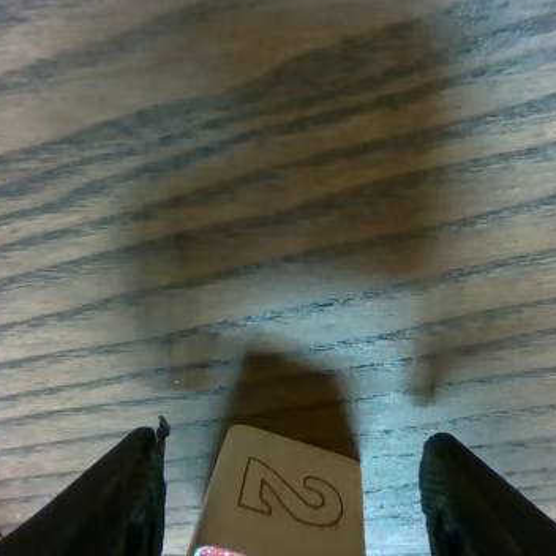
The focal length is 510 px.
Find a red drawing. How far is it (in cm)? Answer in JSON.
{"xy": [318, 514], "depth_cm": 9.6}
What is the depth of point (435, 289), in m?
0.096
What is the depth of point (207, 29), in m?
0.081
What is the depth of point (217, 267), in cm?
9.7
